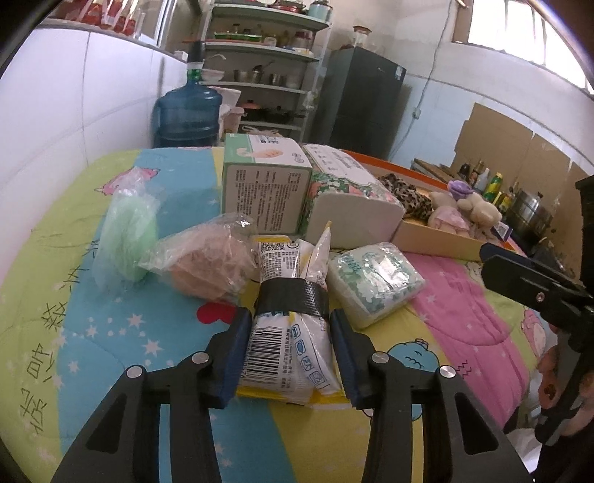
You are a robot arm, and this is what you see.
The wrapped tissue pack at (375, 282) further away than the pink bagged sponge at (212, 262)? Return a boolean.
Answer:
true
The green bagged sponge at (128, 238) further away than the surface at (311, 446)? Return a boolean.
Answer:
true
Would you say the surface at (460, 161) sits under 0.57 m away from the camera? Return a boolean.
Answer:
false
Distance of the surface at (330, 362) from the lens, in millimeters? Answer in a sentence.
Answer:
From the lens, the surface at (330, 362) is about 96 mm away.
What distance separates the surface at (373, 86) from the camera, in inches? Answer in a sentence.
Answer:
Relative to the camera, the surface at (373, 86) sits at a depth of 58.6 in.
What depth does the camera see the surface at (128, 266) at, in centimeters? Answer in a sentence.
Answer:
Relative to the camera, the surface at (128, 266) sits at a depth of 11.9 cm.
